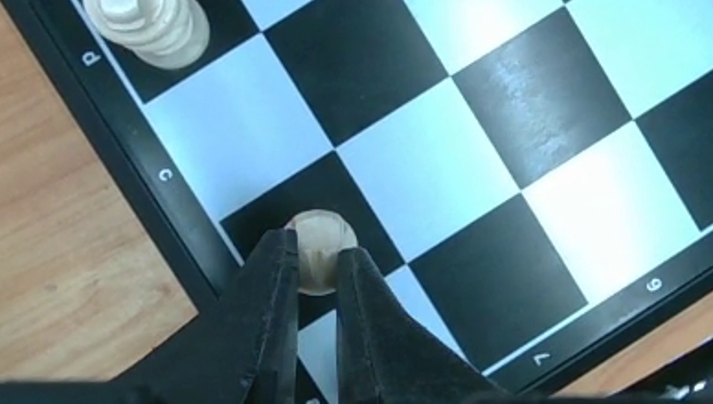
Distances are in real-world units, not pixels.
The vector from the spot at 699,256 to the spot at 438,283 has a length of 63mm.
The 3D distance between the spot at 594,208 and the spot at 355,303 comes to 99mm.
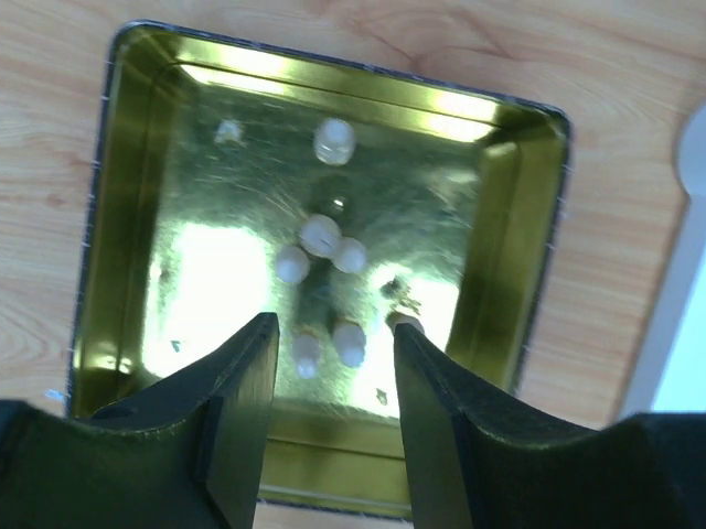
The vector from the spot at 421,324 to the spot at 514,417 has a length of 161mm.
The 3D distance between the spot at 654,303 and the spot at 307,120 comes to 195mm.
